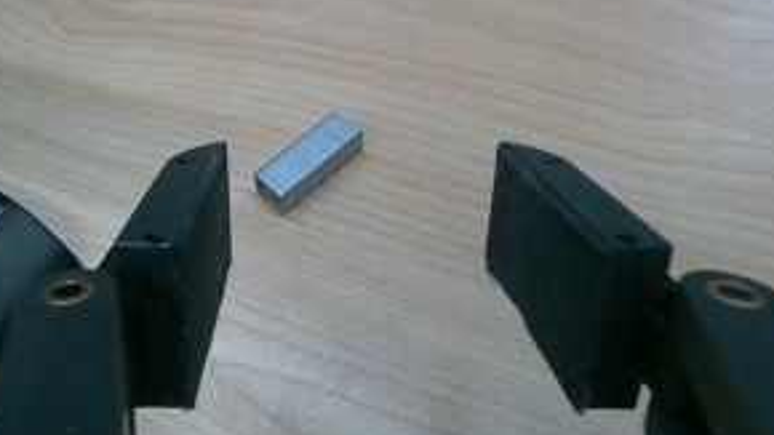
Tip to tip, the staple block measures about 36 millimeters.
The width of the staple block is 15 millimeters.
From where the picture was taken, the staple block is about 176 millimeters away.
